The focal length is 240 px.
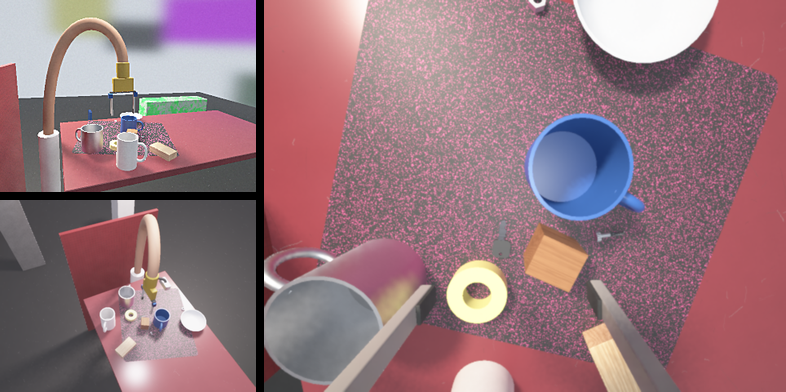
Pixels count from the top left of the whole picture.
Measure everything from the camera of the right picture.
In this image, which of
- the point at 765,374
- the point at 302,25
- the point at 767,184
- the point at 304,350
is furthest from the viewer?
the point at 765,374

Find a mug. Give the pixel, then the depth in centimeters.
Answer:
(581, 168), 26.1 centimeters

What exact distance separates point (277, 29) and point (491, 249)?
311mm

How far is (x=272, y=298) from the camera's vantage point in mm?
178

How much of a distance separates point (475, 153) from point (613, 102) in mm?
160

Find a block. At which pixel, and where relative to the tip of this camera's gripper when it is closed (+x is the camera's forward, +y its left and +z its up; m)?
[554, 257], offset (0.080, -0.036, 0.000)

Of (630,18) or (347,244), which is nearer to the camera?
(630,18)

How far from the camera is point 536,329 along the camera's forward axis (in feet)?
0.950

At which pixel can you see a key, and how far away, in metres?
(501, 243), 0.270 metres

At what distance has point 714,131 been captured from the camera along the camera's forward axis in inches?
10.47

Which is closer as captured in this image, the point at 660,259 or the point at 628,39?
the point at 628,39

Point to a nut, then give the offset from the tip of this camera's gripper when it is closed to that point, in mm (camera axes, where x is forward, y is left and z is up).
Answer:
(537, 7), offset (88, -20, 245)

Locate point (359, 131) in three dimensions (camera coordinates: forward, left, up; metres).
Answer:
(0.251, 0.175, 0.068)

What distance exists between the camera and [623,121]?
0.261 meters

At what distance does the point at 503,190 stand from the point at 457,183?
5.2 cm

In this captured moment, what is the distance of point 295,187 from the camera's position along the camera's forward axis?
25.6 centimetres

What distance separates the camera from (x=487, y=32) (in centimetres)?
24.3

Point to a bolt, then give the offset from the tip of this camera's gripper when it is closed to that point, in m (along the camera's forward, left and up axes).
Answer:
[607, 234], offset (0.122, -0.101, 0.015)

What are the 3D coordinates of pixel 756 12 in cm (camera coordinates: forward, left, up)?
(25.1, -24.6, 19.5)

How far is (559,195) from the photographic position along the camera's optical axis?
0.264m

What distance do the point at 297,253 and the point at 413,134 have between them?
15.7 cm

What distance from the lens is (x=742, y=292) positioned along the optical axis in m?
0.295
